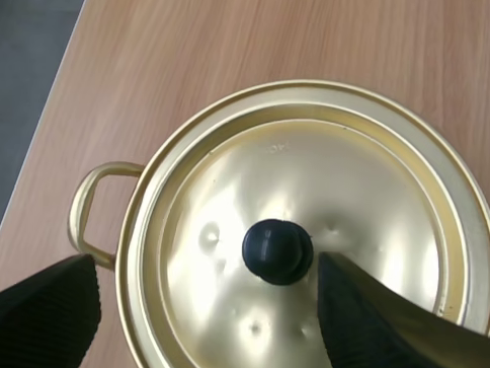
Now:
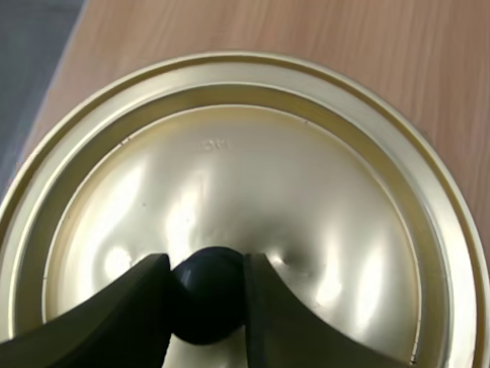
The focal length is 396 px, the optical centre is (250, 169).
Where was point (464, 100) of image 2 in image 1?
[468, 19]
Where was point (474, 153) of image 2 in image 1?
[481, 68]
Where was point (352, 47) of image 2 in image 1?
out of view
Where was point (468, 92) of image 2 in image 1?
[471, 11]
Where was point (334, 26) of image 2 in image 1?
out of view
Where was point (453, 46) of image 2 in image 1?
out of view
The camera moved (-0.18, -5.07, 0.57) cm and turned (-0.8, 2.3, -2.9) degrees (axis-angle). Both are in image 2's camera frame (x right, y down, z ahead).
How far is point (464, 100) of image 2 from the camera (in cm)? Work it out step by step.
Match in image 1: (468, 19)
Lens distortion: small
Corrected for the turn = (468, 19) rotated by (0.8, -2.3, 2.9) degrees = (456, 27)
Shift in y = 27 − 100 = -73 px
Pixels from centre = 27 − 169 = -142 px
Depth = (focal length × move down − pixels from centre × move ahead) / shift = (396 × (-5.07) − (-142) × 0.57) / (-73) = (-2007.72 − (-80.94)) / (-73) = -1926.78 / (-73) = 26.4 cm
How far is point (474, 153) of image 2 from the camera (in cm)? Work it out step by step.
Match in image 1: (481, 68)
Lens distortion: small
Corrected for the turn = (481, 68) rotated by (0.8, -2.3, 2.9) degrees = (466, 76)
Shift in y = 76 − 153 = -77 px
Pixels from centre = 76 − 169 = -93 px
Depth = (focal length × move down − pixels from centre × move ahead) / shift = (396 × (-5.07) − (-93) × 0.57) / (-77) = (-2007.72 − (-53.01)) / (-77) = -1954.71 / (-77) = 25.4 cm
